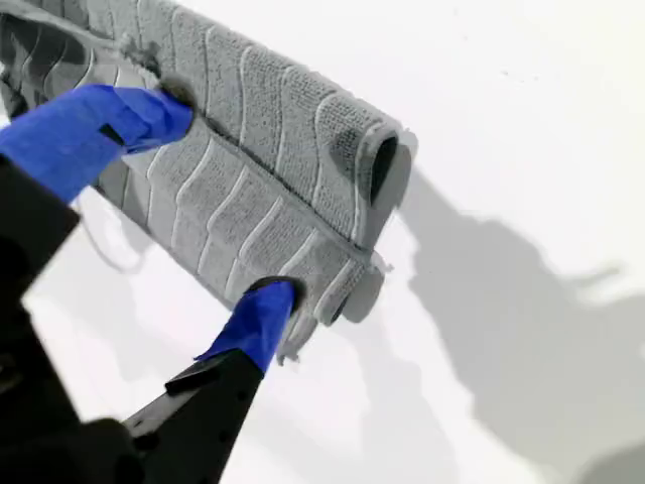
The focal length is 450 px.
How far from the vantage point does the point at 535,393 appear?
0.170 meters

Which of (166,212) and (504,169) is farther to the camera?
(166,212)

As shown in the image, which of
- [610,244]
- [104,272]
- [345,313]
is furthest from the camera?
[104,272]

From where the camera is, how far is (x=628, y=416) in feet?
0.506

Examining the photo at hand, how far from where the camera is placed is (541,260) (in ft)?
0.533

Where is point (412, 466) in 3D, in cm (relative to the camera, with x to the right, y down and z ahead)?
(3.8, 9.9, 20.2)

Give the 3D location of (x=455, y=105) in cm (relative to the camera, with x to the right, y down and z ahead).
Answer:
(4.6, -4.9, 16.4)

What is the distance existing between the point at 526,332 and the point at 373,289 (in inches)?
2.49

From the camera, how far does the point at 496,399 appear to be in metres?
0.178

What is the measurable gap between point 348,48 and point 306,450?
0.203 m

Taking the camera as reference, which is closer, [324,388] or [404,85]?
[404,85]

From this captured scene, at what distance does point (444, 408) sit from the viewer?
0.628 feet

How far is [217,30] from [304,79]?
49 mm

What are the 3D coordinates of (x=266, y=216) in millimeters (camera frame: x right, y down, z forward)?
(-28, -12, 212)

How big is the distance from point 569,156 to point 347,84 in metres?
0.085

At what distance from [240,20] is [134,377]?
0.275 m

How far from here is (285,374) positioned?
251 mm

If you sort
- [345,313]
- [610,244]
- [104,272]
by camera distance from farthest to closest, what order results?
[104,272] → [345,313] → [610,244]

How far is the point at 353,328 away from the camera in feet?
0.699

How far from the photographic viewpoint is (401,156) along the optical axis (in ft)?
0.585

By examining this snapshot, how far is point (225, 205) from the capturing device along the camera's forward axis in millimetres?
223

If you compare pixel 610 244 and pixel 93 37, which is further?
pixel 93 37

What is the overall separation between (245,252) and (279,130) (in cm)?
6.3
